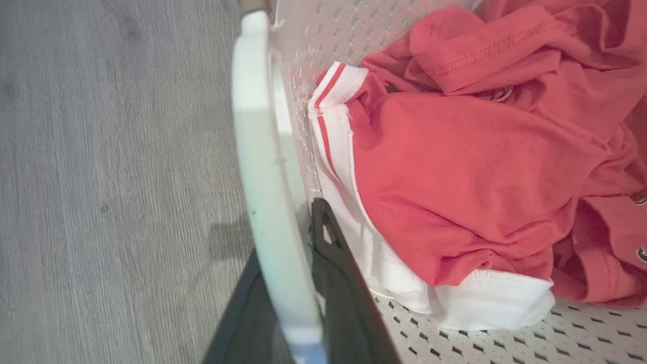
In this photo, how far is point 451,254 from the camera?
169 millimetres

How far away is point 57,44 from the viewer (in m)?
0.38

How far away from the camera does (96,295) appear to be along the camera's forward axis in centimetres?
36.3

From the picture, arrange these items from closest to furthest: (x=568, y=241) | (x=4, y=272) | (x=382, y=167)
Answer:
(x=382, y=167)
(x=568, y=241)
(x=4, y=272)

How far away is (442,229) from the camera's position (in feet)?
0.54

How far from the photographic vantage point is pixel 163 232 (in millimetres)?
371

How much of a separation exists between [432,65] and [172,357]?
1.450ft

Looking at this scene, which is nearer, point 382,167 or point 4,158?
point 382,167

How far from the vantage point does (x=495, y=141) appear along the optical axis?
0.515ft

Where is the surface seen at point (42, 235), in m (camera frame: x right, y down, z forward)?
(-0.380, 0.073, 0.361)

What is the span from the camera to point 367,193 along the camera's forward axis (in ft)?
0.50

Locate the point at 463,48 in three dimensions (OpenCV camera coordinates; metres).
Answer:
(0.071, -0.068, 0.146)

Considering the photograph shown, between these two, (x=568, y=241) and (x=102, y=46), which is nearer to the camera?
(x=568, y=241)

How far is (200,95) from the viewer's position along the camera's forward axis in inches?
15.19

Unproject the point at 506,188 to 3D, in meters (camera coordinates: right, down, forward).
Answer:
(0.099, 0.003, 0.158)

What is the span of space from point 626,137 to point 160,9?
0.53 metres

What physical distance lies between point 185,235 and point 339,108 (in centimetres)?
30.9

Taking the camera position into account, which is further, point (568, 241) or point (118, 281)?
point (118, 281)

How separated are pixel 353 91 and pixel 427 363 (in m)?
0.15

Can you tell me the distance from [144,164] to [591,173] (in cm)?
45.1

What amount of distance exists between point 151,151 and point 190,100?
0.09m

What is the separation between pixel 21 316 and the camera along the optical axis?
35.4 centimetres

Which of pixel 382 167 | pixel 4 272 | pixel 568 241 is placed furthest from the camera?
pixel 4 272
